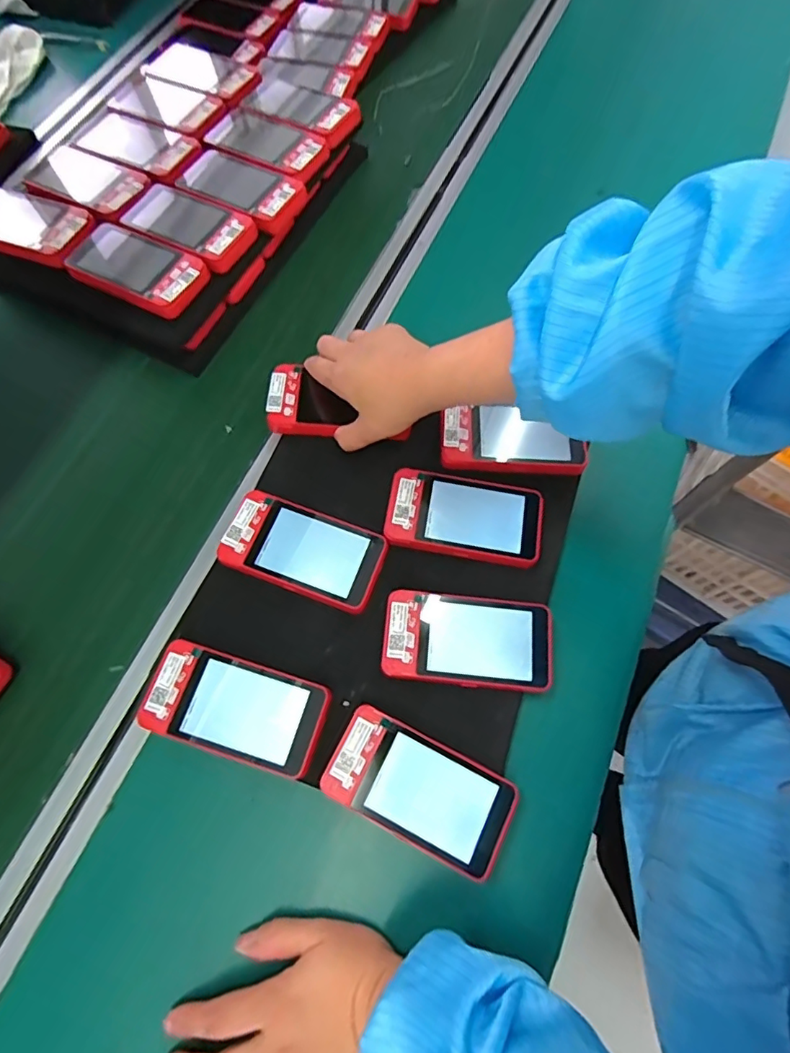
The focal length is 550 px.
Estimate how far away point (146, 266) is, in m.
0.477
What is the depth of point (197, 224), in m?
0.501
